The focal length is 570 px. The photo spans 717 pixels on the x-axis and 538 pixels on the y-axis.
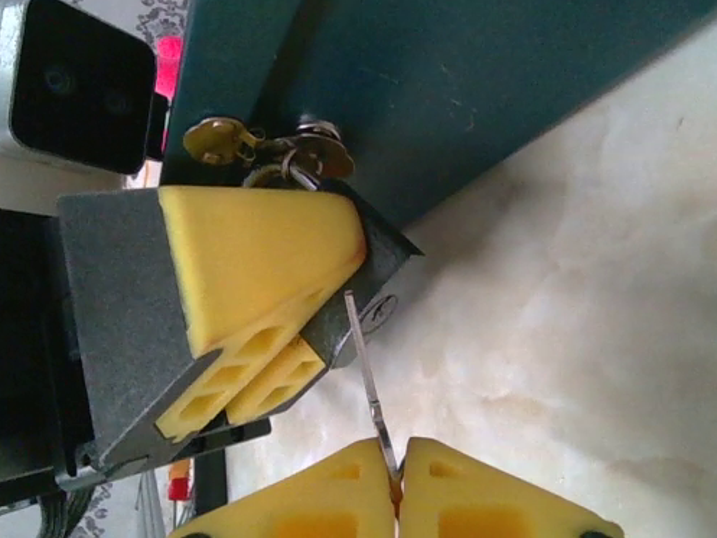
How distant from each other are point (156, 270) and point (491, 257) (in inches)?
3.22

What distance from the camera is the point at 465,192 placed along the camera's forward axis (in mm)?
159

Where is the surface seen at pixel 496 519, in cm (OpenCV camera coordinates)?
(1.8, 3.2, 7.1)

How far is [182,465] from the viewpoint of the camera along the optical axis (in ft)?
1.244

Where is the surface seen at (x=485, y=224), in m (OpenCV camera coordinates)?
(0.033, -0.012, 0.148)

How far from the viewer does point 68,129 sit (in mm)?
161

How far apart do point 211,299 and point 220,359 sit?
12mm

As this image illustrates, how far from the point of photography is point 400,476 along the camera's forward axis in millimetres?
79

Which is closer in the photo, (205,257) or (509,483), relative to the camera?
(509,483)

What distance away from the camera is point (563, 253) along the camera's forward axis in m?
0.120

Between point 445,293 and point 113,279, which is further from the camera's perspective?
point 445,293

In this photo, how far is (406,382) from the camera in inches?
6.82

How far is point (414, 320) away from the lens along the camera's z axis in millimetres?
174

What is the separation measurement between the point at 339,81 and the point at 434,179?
0.053 metres

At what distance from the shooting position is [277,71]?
0.099 m

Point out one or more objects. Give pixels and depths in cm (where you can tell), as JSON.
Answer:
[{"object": "padlock", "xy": [385, 284], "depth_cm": 11.7}, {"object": "key", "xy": [371, 395]}, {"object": "tin", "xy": [504, 35], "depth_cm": 9.4}]

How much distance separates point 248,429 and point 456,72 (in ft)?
0.416

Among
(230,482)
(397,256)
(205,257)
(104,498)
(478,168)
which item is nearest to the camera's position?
(205,257)
